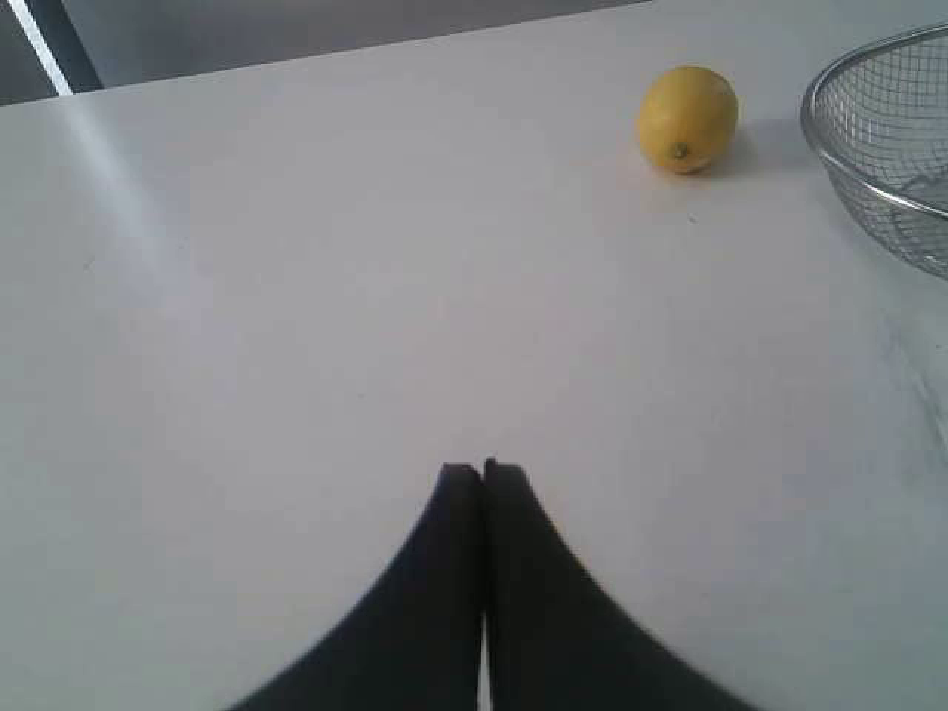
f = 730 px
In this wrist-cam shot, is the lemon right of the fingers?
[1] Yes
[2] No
[1] Yes
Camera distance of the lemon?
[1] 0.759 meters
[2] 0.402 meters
[2] 0.402 meters
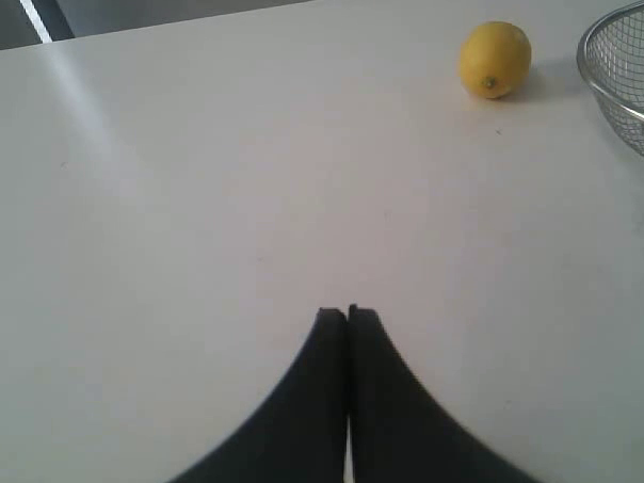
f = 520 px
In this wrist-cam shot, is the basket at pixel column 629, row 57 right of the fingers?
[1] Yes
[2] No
[1] Yes
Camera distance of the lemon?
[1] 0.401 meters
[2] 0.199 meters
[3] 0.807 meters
[1] 0.401 meters
